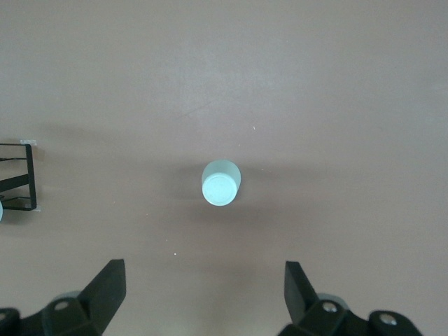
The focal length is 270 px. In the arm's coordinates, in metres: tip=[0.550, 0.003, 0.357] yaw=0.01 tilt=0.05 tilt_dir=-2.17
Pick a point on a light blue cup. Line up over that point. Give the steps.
Light blue cup: pixel (221, 175)
Where the gripper would land: (221, 179)
Gap right in the picture ~ -0.001 m
Gap up in the picture ~ 0.007 m
Picture right, in the arm's axes = (cos(yaw), sin(yaw)) = (cos(0.01), sin(0.01)) = (1.000, 0.010)
Picture up, in the arm's axes = (-sin(yaw), cos(yaw)) = (-0.010, 1.000)
Move = gap right * picture right + gap up * picture up = -0.001 * (1.000, 0.010) + 0.007 * (-0.010, 1.000) = (-0.001, 0.007) m
Goal = tip + move = (0.550, 0.003) + (-0.001, 0.007) = (0.549, 0.010) m
Distance to move = sqrt((-0.001)**2 + 0.007**2) = 0.007 m
Lined up already (within 0.02 m)? 0.007 < 0.02, so yes
